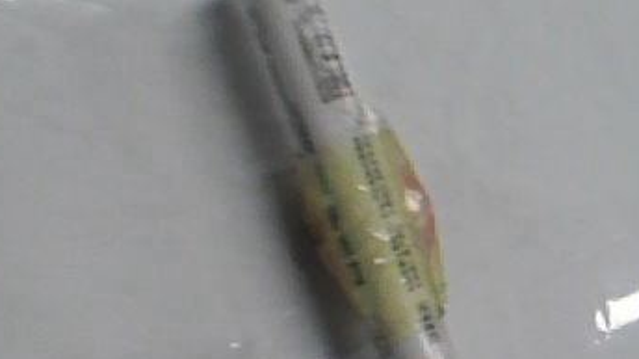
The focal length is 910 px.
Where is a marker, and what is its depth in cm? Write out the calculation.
Location: (368, 209)
Opposite edges: (310, 229), (421, 186)
Size in pixels = √((421 - 310)² + (229 - 186)²) = 119 px
True size ≈ 2.7 cm
Depth = focal length · true size / size in pixels = 910 · 2.7 / 119 = 20.6 cm
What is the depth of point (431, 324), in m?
0.198
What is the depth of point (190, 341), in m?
0.192
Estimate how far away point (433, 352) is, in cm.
19.7
